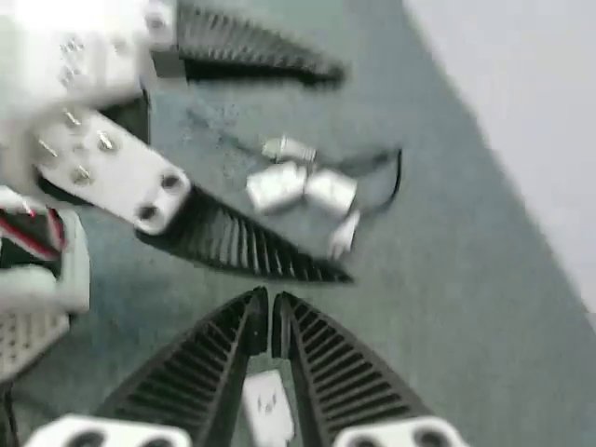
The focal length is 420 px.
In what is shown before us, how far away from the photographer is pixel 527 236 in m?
0.51

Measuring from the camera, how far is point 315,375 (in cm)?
9.3

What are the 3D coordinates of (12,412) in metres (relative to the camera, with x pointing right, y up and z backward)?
(-0.194, -0.124, -0.275)

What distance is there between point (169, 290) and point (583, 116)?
45.3 cm

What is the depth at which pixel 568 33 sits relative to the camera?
44.2 centimetres

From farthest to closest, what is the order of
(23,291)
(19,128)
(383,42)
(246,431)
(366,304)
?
(383,42)
(366,304)
(246,431)
(23,291)
(19,128)

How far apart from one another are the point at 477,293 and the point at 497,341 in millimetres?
49

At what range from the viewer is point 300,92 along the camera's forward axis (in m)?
0.47

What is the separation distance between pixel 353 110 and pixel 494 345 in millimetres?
294

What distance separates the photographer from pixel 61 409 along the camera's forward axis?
0.939 feet

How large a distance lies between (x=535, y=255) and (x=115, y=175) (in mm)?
507

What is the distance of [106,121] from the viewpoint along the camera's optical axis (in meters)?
0.10

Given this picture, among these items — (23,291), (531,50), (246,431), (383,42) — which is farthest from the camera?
(383,42)

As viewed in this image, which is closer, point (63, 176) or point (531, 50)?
point (63, 176)

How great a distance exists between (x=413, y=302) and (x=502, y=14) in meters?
0.36

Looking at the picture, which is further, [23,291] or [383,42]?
[383,42]

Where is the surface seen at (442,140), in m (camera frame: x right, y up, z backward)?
(0.169, 0.105, -0.525)

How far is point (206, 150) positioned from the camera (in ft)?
1.31

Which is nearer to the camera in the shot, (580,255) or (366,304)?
(366,304)

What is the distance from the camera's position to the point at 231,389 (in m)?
0.09

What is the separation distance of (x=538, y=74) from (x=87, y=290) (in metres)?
0.51

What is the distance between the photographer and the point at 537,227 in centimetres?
52.0

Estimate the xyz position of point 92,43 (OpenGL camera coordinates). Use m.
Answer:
(-0.055, 0.046, -0.107)
